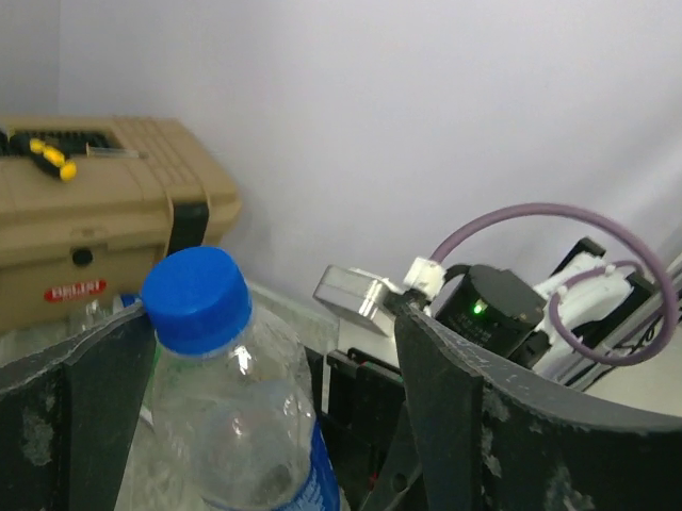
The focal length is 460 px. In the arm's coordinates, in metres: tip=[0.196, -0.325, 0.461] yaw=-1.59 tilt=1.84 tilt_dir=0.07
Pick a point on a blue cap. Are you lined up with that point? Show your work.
Blue cap: at (196, 297)
Where the gripper would land, going straight down: (270, 325)
Error right in the picture ~ -0.026 m
Error up in the picture ~ -0.014 m (as if seen from straight overhead; perspective puts the point's pixel above the landing spot)
Picture right, in the arm's axes = (cos(yaw), sin(yaw)) = (cos(-1.59), sin(-1.59)) = (-0.019, -1.000)
Picture up, in the arm's axes = (-sin(yaw), cos(yaw)) = (1.000, -0.019)
Move = error right * picture right + error up * picture up = -0.026 * (-0.019, -1.000) + (-0.014) * (1.000, -0.019) = (-0.014, 0.026) m
Target = tip + move = (0.196, -0.325) + (-0.014, 0.026) = (0.182, -0.299) m
Distance to move = sqrt((-0.014)**2 + 0.026**2) = 0.030 m
Lined up (within 0.02 m)? 0.030 >= 0.02, so no
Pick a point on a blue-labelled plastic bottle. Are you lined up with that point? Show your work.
Blue-labelled plastic bottle: at (237, 428)
Where the gripper would land, going straight down: (270, 325)
Error right in the picture ~ -0.003 m
Error up in the picture ~ -0.021 m
Picture right, in the arm's axes = (cos(yaw), sin(yaw)) = (cos(-1.59), sin(-1.59)) = (-0.019, -1.000)
Picture up, in the arm's axes = (-sin(yaw), cos(yaw)) = (1.000, -0.019)
Move = error right * picture right + error up * picture up = -0.003 * (-0.019, -1.000) + (-0.021) * (1.000, -0.019) = (-0.021, 0.003) m
Target = tip + move = (0.196, -0.325) + (-0.021, 0.003) = (0.175, -0.322) m
Distance to move = sqrt((-0.021)**2 + 0.003**2) = 0.021 m
Lined up (within 0.02 m)? 0.021 >= 0.02, so no
